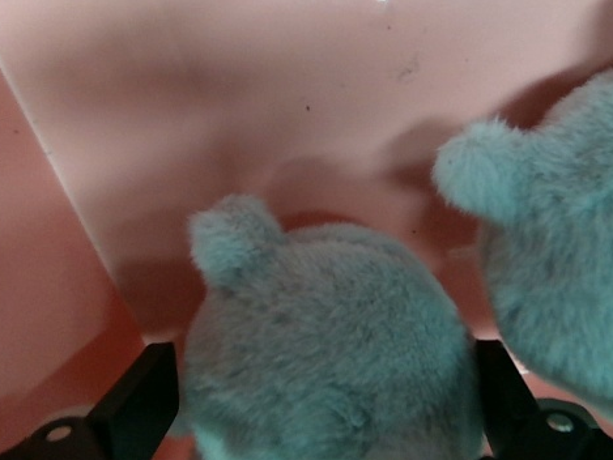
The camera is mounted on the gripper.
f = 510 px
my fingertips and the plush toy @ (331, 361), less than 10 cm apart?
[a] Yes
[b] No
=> a
